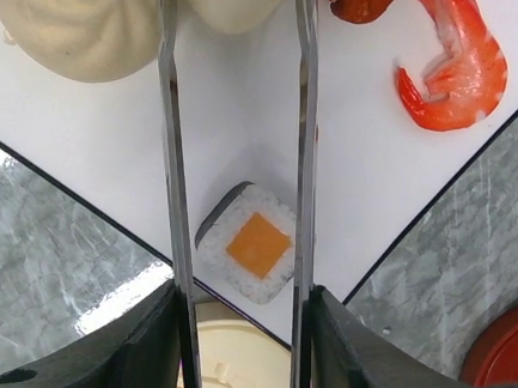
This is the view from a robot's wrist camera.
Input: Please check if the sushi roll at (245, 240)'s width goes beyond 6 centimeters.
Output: Nope.
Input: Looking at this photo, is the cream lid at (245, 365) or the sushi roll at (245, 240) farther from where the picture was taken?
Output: The cream lid.
